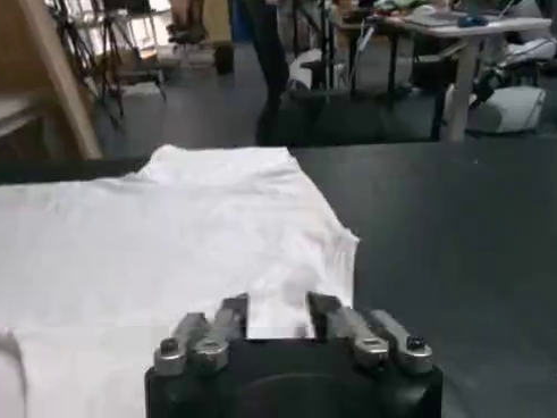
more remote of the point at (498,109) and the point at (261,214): The point at (498,109)
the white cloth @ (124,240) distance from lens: 358 mm
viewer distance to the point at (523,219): 343 mm
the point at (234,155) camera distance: 524 mm
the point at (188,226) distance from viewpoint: 370 mm
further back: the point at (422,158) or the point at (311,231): The point at (422,158)
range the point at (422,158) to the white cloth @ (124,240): 364 mm
